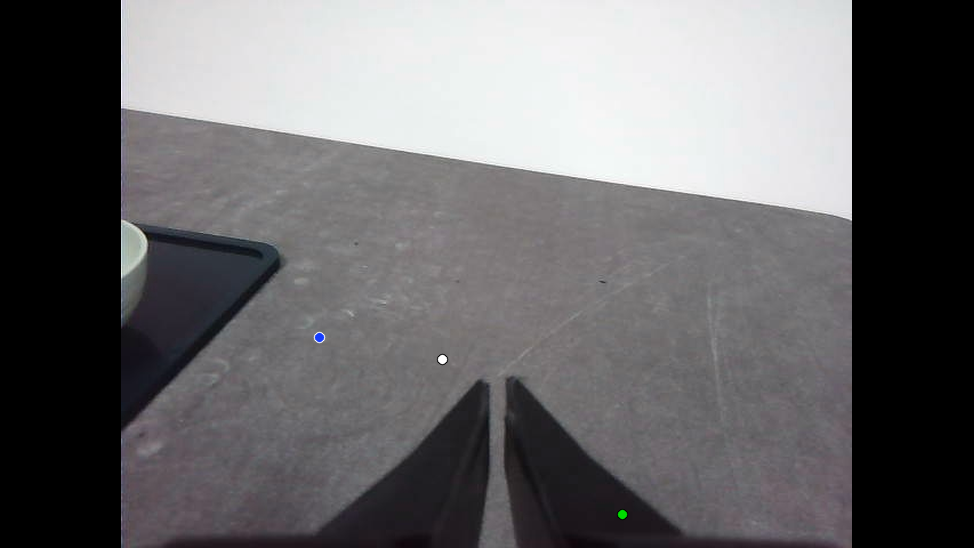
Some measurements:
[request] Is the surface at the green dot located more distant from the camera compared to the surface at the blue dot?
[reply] Nope
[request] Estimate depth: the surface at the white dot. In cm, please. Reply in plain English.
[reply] The surface at the white dot has a depth from the camera of 34.5 cm.
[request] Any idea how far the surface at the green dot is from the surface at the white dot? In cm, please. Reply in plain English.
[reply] The segment joining the surface at the green dot and the surface at the white dot has a length of 28.1 cm.
